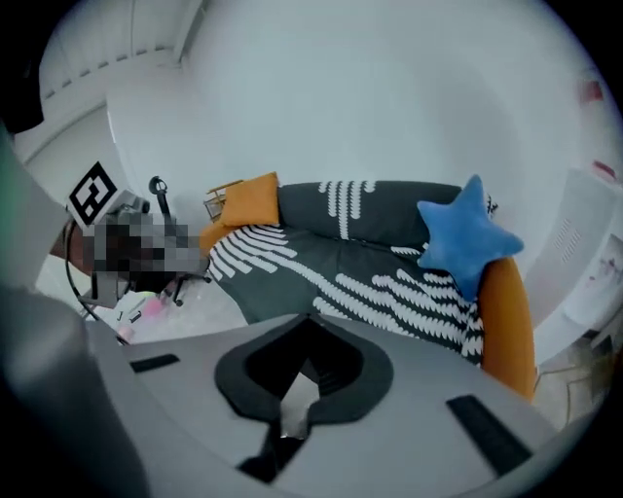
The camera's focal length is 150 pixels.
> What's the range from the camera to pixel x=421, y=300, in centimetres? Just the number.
36.2
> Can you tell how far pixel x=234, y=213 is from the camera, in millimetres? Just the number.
915
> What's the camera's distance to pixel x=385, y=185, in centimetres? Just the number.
54.2
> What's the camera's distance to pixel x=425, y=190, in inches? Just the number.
17.5
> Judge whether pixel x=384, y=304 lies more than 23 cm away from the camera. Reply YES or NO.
YES.
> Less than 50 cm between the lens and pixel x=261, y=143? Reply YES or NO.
NO.
